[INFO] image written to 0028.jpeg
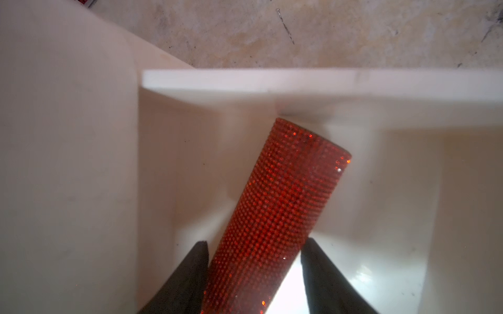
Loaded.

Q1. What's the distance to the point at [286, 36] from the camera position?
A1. 19.2 centimeters

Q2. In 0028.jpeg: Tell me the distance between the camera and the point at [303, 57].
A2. 18.6 centimeters

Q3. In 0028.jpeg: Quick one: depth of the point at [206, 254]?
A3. 9.0 centimeters

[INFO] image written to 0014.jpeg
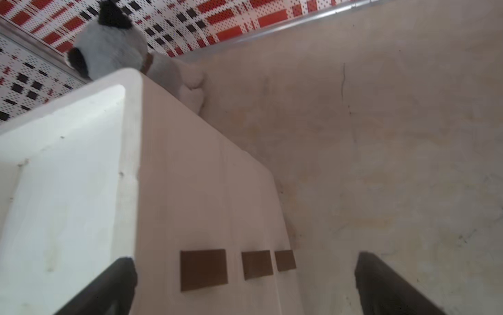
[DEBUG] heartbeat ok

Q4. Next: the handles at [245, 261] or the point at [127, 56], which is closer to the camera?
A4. the handles at [245, 261]

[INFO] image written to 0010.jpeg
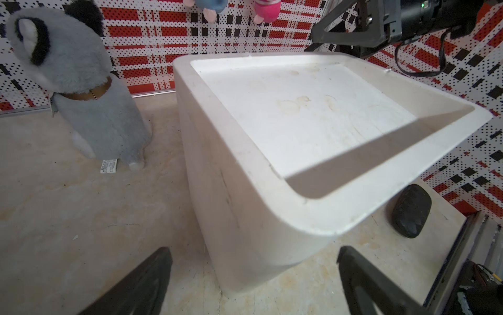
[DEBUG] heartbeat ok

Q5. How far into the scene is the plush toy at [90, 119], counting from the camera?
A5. 30.3 centimeters

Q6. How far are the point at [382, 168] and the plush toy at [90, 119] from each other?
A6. 41.3 centimeters

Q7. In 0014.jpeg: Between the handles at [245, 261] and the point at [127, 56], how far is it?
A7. 35.6 centimeters

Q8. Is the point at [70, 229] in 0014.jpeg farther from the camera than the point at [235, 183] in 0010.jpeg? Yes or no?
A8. yes

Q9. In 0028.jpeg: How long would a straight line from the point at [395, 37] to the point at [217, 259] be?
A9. 21.6 centimeters

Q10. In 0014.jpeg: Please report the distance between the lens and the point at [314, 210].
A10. 32.9 centimeters

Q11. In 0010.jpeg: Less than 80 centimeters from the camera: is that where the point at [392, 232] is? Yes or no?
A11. yes

